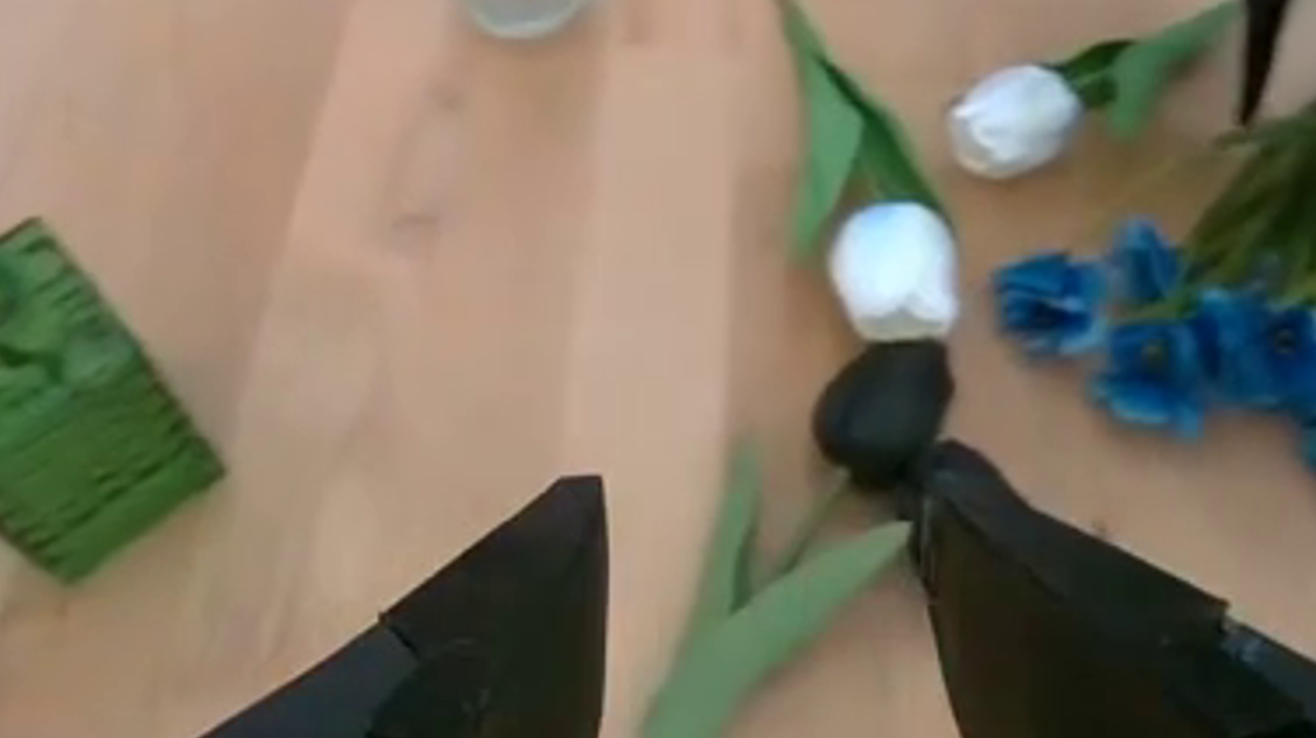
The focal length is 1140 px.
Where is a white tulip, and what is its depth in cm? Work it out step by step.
Pixel: (887, 253)
Endpoints: (831, 276), (953, 268)
Size in pixels = √((953 - 831)² + (276 - 268)²) = 122 px
True size ≈ 3.5 cm
Distance = focal length · true size / size in pixels = 1140 · 3.5 / 122 = 32.7 cm
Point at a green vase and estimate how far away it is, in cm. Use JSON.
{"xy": [40, 421], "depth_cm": 25.2}
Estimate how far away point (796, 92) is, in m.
0.404
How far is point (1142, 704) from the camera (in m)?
0.067
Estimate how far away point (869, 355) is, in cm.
32.2
